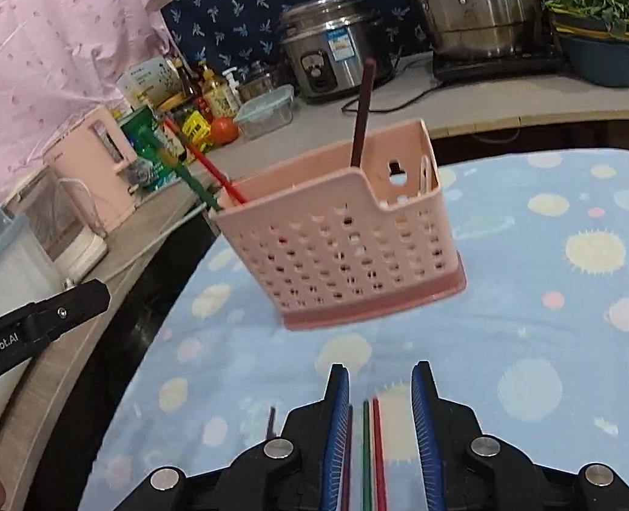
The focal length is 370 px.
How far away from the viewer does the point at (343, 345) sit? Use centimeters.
32.9 centimeters
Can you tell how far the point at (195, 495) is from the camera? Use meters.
0.068 meters
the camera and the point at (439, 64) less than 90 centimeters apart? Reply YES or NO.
YES
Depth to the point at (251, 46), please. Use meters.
1.112 meters
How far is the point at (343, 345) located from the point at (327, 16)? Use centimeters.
75.3 centimeters
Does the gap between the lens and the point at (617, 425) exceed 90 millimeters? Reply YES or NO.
YES
